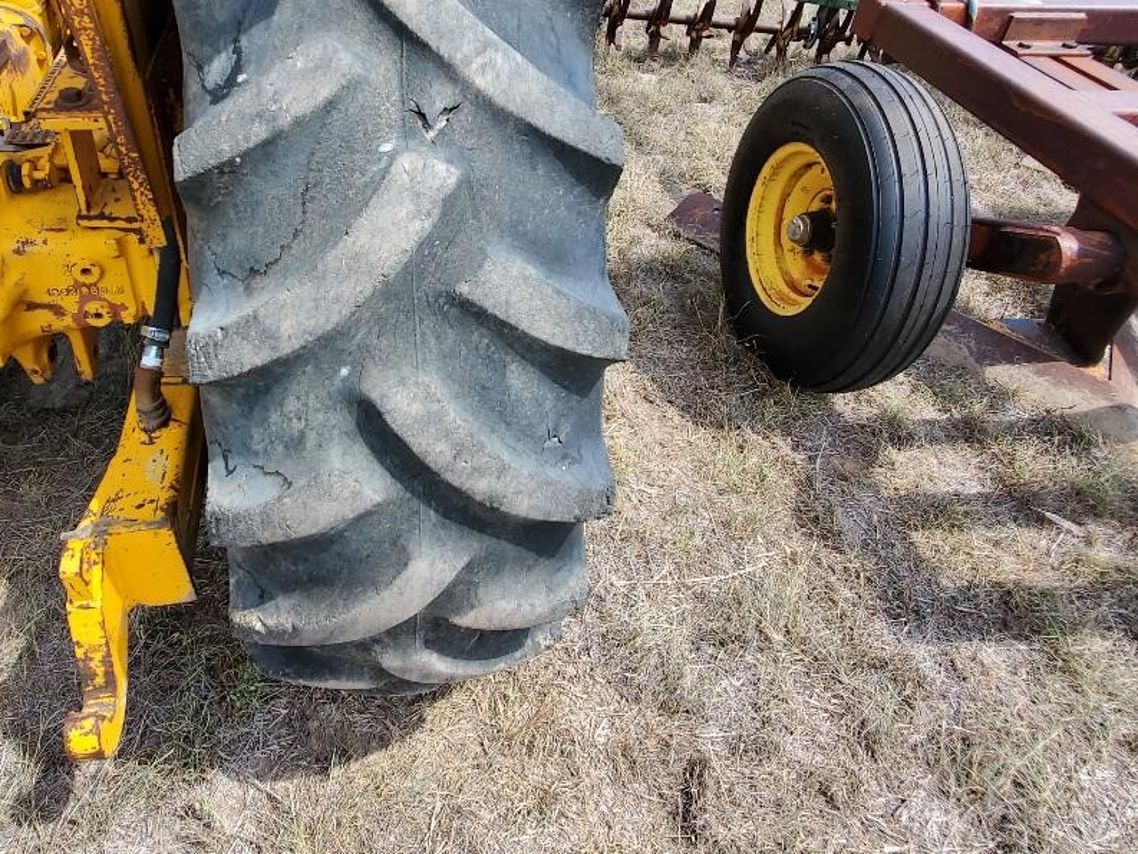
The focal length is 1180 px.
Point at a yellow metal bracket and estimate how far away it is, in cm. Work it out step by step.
Location: (129, 559)
Opposite edges: (75, 759), (178, 338)
Apparent size = √((178 − 75)² + (759 − 338)²) = 433 px
Real size ≈ 63.0 cm
Depth = focal length × real size ÷ apparent size = 1180 × 63.0 ÷ 433 = 171.7 cm
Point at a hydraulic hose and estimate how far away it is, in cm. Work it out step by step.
Location: (158, 336)
Opposite edges: (145, 431), (172, 220)
Apparent size = √((172 − 145)² + (431 − 220)²) = 213 px
Real size ≈ 32.1 cm
Depth = focal length × real size ÷ apparent size = 1180 × 32.1 ÷ 213 = 177.8 cm
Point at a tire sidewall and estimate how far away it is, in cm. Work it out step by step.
Location: (853, 233)
Opposite edges: (810, 385), (821, 72)
Apparent size = √((821 − 810)² + (385 − 72)²) = 313 px
Real size ≈ 67.0 cm
Depth = focal length × real size ÷ apparent size = 1180 × 67.0 ÷ 313 = 252.6 cm
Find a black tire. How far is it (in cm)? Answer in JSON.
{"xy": [396, 227], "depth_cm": 127.2}
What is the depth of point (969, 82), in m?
2.481
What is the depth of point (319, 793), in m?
1.858
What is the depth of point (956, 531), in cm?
237.7
